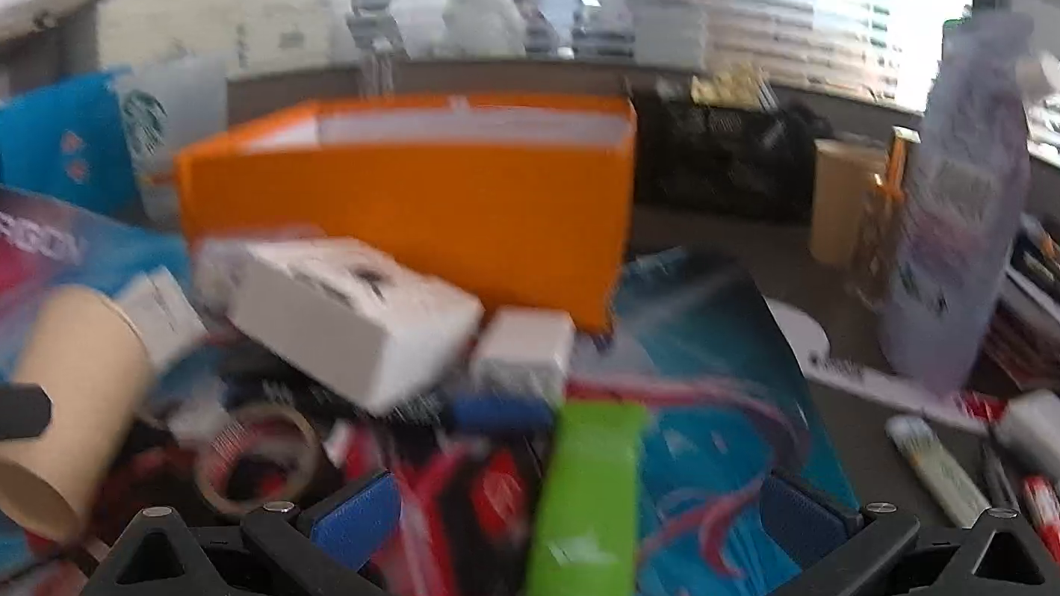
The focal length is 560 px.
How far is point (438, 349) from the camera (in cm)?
22.7
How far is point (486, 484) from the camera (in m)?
0.209
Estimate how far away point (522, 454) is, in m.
0.224
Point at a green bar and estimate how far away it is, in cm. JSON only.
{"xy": [591, 510], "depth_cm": 18.4}
